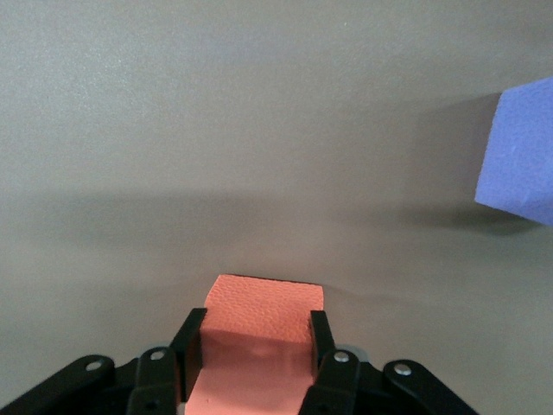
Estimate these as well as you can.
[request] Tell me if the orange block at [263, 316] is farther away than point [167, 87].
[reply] No
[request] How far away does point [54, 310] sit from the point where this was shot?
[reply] That's 20.7 centimetres.
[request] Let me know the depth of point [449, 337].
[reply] About 19.7 centimetres.
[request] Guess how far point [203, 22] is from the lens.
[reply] I'd estimate 17.1 centimetres.
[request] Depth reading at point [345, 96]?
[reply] Maybe 17.5 centimetres.
